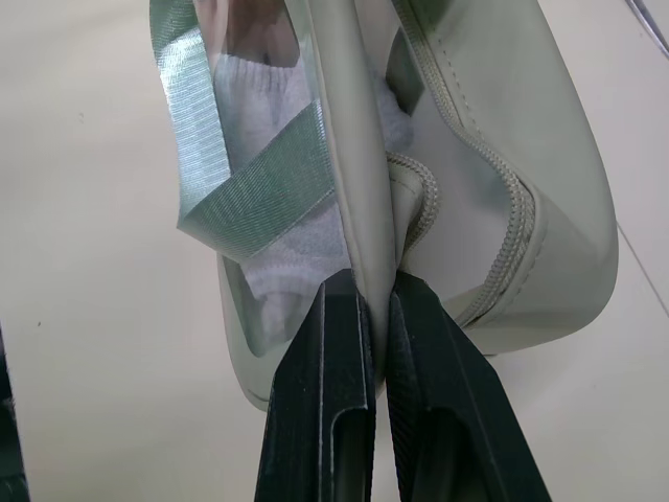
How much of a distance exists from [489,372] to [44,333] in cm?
22.1

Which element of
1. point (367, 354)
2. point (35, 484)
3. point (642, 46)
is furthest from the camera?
point (642, 46)

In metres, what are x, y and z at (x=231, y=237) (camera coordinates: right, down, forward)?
(-0.029, -0.004, 0.124)

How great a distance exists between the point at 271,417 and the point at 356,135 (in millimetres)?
52

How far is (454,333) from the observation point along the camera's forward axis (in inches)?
2.68

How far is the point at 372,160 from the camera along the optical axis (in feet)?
0.258

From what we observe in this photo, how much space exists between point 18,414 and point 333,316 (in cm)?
20.3

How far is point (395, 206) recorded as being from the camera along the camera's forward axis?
8.4 centimetres

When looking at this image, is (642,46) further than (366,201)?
Yes

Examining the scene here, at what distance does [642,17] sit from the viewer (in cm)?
40.1

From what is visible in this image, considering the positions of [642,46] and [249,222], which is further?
[642,46]

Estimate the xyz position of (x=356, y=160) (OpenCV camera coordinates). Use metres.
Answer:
(0.005, -0.017, 0.078)

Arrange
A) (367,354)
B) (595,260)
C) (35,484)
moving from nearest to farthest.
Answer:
(367,354) < (595,260) < (35,484)

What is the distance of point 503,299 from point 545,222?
18 mm

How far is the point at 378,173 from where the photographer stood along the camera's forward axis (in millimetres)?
79

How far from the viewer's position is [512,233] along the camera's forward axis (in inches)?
3.29

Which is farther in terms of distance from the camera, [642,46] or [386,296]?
[642,46]

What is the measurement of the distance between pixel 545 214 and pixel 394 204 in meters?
0.032

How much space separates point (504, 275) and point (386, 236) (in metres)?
0.027

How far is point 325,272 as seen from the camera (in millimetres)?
124

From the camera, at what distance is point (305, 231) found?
4.84 inches

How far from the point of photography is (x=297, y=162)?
0.104m

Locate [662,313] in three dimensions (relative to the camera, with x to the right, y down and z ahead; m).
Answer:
(0.232, 0.044, 0.283)
